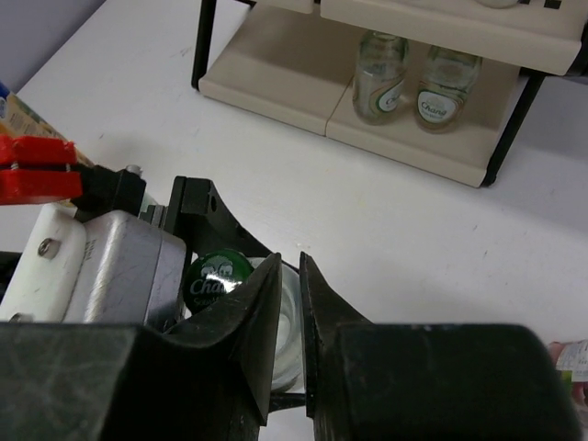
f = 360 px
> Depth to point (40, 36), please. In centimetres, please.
Approximately 67.1 centimetres
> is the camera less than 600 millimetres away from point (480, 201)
Yes
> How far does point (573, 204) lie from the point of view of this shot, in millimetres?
Approximately 474 millimetres
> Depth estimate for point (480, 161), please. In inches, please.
Approximately 19.0 inches
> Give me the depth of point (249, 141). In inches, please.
Approximately 22.2 inches
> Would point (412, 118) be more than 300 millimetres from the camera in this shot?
Yes
